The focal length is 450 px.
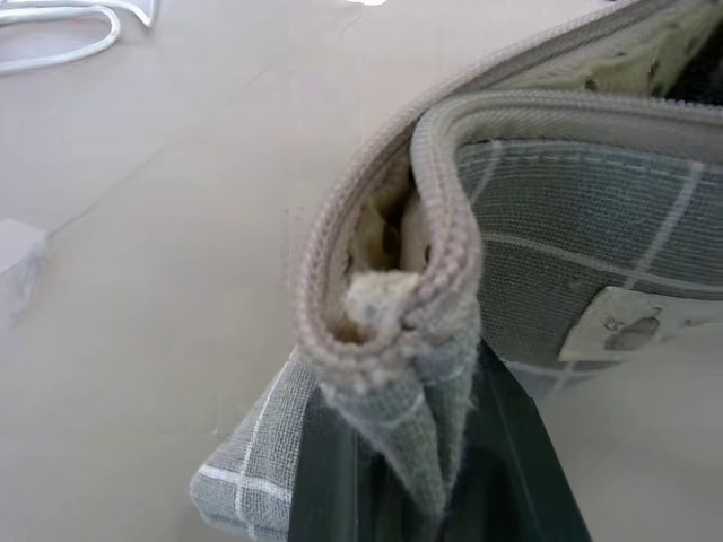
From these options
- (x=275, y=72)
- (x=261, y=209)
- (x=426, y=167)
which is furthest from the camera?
(x=275, y=72)

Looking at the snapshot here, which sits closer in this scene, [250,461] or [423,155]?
[423,155]

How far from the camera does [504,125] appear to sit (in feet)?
0.230

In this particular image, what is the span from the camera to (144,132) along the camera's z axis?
0.284 meters

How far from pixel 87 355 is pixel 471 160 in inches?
6.20

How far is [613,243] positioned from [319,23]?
43.0 cm

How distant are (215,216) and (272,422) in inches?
6.19

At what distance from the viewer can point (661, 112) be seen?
6.9 centimetres

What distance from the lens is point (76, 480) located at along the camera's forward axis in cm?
13.1

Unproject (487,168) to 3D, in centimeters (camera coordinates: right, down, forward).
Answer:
(2.1, -1.7, 7.4)

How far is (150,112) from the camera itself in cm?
30.4

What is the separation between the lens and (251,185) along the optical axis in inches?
9.37

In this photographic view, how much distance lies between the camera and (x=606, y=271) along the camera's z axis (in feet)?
0.297

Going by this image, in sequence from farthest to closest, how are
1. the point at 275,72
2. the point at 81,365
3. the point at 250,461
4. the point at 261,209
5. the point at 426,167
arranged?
the point at 275,72 > the point at 261,209 > the point at 81,365 > the point at 250,461 > the point at 426,167

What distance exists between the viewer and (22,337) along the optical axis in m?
0.170

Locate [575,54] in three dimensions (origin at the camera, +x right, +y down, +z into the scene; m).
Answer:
(0.039, -0.041, 0.082)

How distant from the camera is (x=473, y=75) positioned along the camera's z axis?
0.075 metres

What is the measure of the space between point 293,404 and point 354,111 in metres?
0.251

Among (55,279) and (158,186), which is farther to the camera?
(158,186)

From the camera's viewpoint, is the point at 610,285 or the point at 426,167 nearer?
the point at 426,167

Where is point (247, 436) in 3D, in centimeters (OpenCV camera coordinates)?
(-2.3, 3.2, 8.8)
